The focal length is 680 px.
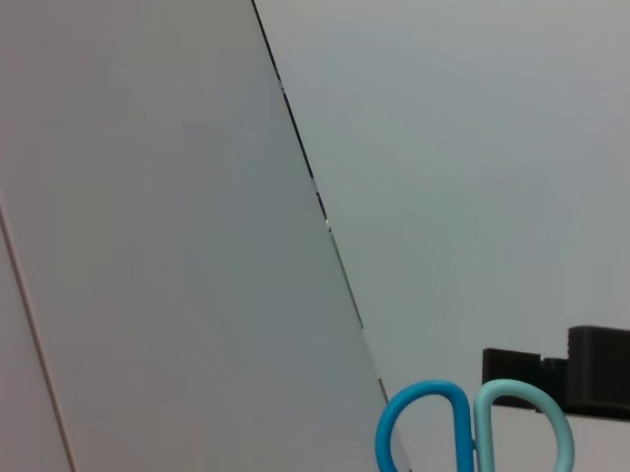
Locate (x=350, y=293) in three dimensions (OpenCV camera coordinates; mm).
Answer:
(41, 67, 774)

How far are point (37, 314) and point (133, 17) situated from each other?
0.31 metres

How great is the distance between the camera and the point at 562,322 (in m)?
0.67

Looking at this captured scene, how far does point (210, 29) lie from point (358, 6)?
6.60 inches

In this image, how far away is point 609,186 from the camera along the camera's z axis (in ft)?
2.12

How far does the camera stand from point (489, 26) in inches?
27.38

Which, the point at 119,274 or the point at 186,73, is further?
the point at 186,73

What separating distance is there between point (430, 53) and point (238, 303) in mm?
340

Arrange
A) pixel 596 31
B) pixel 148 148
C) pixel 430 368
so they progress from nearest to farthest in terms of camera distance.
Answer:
pixel 148 148
pixel 596 31
pixel 430 368

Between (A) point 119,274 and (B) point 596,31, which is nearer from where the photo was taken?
(A) point 119,274

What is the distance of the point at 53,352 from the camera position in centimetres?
43.6

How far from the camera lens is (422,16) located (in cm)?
72.7

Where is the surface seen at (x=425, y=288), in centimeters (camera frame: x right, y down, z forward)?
(12.0, 5.7, 73.5)

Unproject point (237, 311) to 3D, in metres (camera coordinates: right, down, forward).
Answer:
(-0.069, 0.067, 0.597)

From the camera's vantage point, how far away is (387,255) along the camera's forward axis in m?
0.75

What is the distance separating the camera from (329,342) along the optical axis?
702mm

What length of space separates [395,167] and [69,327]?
0.41 meters

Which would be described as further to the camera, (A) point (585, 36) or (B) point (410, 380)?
(B) point (410, 380)

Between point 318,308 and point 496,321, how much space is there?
7.25 inches

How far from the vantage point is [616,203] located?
643mm

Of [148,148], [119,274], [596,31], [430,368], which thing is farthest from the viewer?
[430,368]

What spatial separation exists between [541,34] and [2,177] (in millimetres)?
507

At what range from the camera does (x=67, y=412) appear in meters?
0.43
